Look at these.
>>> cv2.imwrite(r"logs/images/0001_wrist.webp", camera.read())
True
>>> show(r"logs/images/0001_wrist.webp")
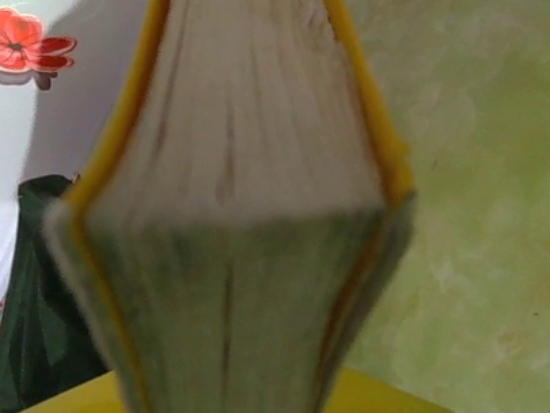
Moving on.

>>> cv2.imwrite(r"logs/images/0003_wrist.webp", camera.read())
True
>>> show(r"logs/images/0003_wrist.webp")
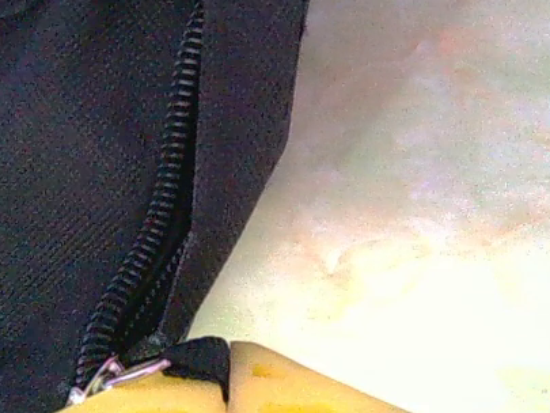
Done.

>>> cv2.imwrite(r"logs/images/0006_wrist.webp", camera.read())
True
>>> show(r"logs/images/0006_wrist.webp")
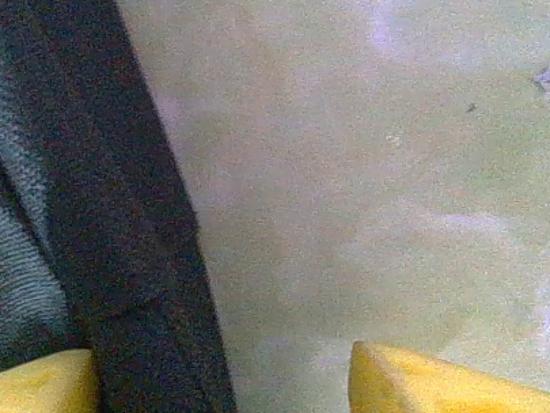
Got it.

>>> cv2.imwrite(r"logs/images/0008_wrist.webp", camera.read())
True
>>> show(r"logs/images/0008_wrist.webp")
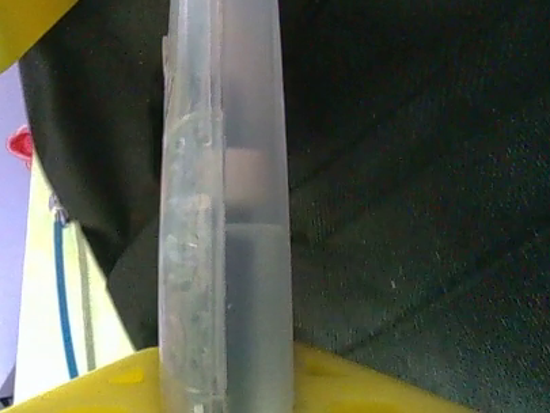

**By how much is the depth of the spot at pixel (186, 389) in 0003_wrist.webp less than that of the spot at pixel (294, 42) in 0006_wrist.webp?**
1.5in

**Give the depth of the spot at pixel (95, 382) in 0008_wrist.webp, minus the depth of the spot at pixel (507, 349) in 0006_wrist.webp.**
-1.4in

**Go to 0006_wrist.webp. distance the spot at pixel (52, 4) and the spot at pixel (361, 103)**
2.8in

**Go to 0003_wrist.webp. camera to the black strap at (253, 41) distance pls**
4.6in

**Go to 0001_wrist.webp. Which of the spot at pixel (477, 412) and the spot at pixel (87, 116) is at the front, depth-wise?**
The spot at pixel (477, 412)

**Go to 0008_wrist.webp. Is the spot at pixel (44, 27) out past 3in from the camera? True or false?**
True

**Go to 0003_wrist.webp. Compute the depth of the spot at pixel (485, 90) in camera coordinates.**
5.5in

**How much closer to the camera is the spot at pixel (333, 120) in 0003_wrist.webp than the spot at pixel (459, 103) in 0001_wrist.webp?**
4.7in

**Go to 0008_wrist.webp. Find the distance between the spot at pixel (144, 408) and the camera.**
2.8in

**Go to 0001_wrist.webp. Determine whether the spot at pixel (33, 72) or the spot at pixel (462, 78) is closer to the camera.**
The spot at pixel (462, 78)

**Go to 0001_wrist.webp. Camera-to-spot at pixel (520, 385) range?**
9.5in

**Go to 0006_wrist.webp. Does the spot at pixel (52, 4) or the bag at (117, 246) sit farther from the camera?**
The spot at pixel (52, 4)

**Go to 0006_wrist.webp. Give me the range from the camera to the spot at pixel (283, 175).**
4.7in

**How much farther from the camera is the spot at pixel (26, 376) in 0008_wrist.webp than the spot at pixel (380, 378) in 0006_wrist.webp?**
18.1in

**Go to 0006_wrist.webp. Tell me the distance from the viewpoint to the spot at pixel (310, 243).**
4.8in

